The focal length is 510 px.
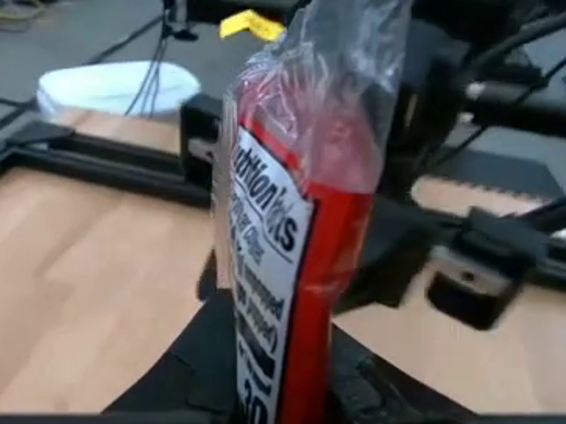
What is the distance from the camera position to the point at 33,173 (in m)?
0.532

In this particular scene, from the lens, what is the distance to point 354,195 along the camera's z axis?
7.0cm

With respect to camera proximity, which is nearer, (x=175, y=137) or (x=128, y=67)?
(x=175, y=137)

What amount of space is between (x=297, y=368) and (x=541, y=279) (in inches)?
20.45

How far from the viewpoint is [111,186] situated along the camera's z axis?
21.13 inches

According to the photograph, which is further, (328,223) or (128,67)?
(128,67)

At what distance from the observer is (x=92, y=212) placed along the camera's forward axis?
1.627 feet

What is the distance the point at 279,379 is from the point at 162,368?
0.63 inches

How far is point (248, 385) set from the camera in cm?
7.1

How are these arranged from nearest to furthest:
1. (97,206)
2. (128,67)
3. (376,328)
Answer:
1. (376,328)
2. (97,206)
3. (128,67)

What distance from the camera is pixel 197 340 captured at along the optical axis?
0.076 meters

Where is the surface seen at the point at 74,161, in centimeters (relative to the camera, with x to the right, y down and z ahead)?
(-23.3, -5.7, 53.9)

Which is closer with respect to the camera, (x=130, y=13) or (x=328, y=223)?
(x=328, y=223)

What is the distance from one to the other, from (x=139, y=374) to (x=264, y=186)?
12.40 inches

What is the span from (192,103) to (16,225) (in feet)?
0.969

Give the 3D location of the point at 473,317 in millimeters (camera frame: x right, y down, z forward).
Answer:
(87, 49, 249)

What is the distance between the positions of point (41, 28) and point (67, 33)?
0.719ft

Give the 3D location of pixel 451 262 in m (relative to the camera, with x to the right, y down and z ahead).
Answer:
(0.073, 0.023, 0.235)

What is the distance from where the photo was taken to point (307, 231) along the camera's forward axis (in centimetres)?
7.0

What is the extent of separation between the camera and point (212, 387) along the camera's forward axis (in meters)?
0.063

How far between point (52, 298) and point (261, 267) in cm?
37.3

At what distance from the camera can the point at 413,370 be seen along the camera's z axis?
0.408 metres

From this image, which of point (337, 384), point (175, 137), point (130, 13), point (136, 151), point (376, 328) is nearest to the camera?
point (337, 384)
